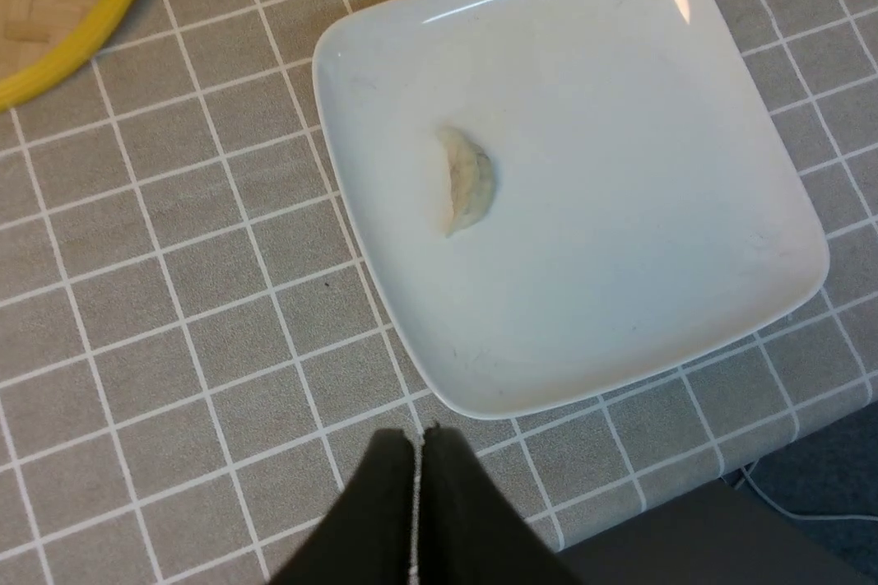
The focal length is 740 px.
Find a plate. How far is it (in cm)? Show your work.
Pixel: (643, 250)
Edges: (360, 246), (760, 100)
Apparent size = √((760 - 360)² + (246 - 100)²) = 426 px
Actual size ≈ 23.7 cm
Distance = focal length × actual size / apparent size = 740 × 23.7 / 426 = 41.2 cm
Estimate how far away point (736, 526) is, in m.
0.785
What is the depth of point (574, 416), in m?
0.389
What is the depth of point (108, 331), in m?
0.378
